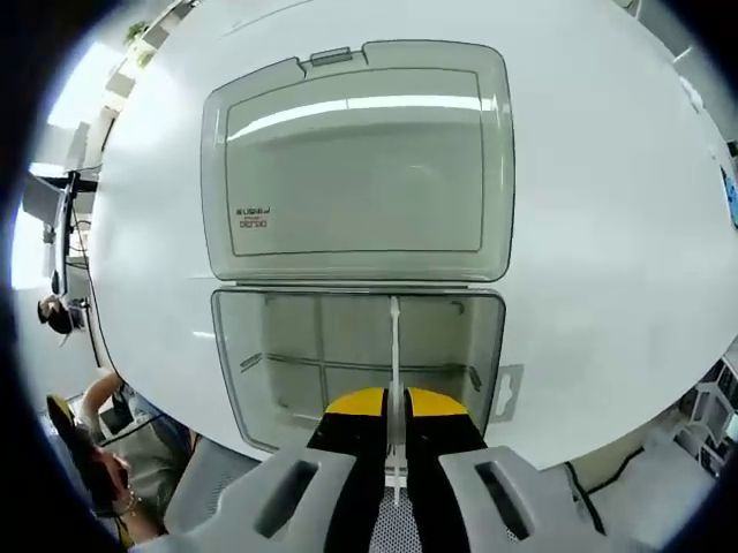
**Can you tell how far point (263, 245) is from the camera? Report lengths in cm.**
Maybe 11.8 cm.

**How far away does the open box seen at (358, 369) sit from the point where this was shot? Report lengths in cm.**
Somewhere near 15.7 cm.

**Need depth of point (458, 144) from the camera. Report lengths in cm.**
It's about 9.2 cm away.

**Estimate the camera's range to point (260, 144). Report lengths in cm.**
Looks like 9.8 cm.

**Depth check: which is nearer the camera, point (243, 242) or point (558, 280)?**
That would be point (243, 242).

**Let me check the distance from point (458, 144) to the open box seen at (358, 369). Report lengths in cm.**
roughly 14.6 cm

